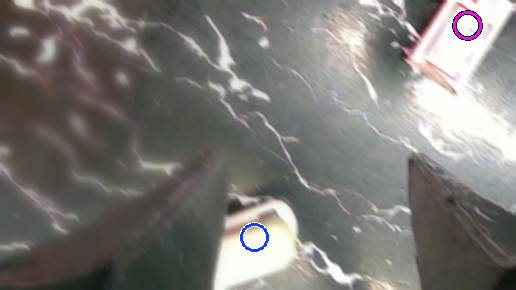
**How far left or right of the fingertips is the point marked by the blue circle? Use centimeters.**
3.5 centimeters to the left.

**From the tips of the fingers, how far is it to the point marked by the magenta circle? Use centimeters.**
Approximately 22.0 centimeters.

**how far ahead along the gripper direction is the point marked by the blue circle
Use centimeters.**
Approximately 4.7 centimeters.

